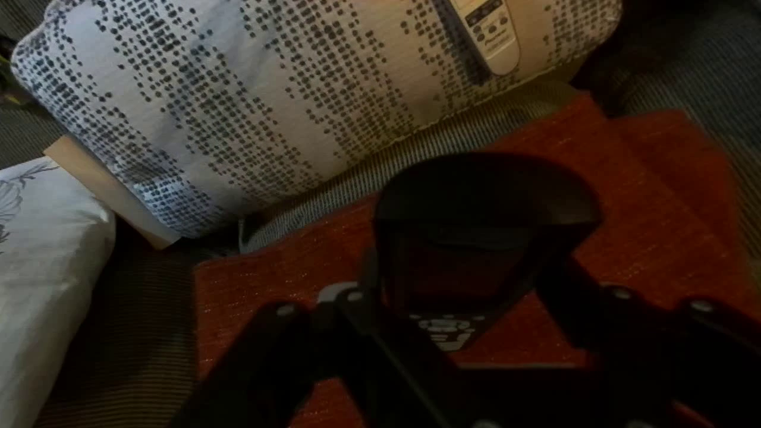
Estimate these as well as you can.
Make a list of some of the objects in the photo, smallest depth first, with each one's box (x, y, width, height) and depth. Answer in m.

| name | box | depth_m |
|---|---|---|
| red cloth | [195, 95, 566, 332] | 0.327 |
| white remote control | [448, 0, 72, 75] | 0.381 |
| white patterned pillow | [12, 0, 609, 237] | 0.409 |
| white floral pillow | [0, 158, 115, 270] | 0.483 |
| brown cardboard piece | [43, 136, 138, 114] | 0.497 |

